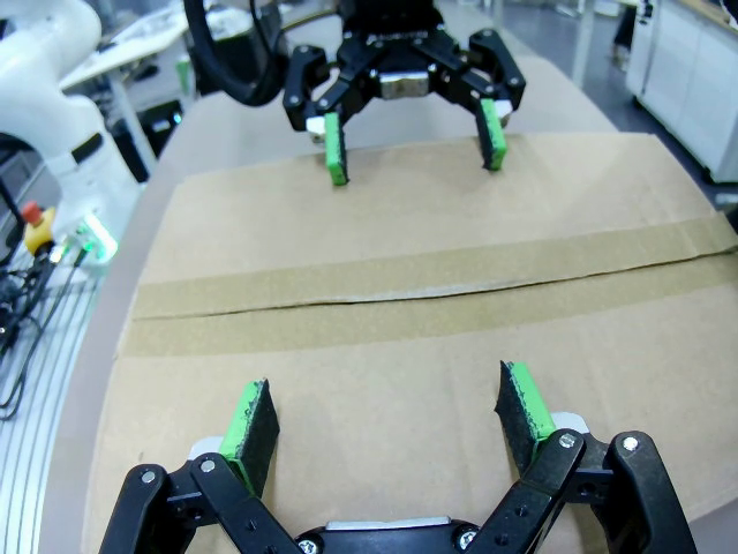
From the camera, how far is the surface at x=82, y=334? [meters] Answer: Roughly 0.500 meters
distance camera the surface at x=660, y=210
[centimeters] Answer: Roughly 20.6 centimeters
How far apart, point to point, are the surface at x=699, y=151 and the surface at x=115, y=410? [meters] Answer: Roughly 2.359 meters
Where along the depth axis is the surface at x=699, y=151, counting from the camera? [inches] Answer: Roughly 61.5 inches
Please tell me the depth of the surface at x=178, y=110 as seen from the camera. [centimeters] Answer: Roughly 153.3 centimeters
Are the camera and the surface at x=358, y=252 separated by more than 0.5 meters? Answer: Nope
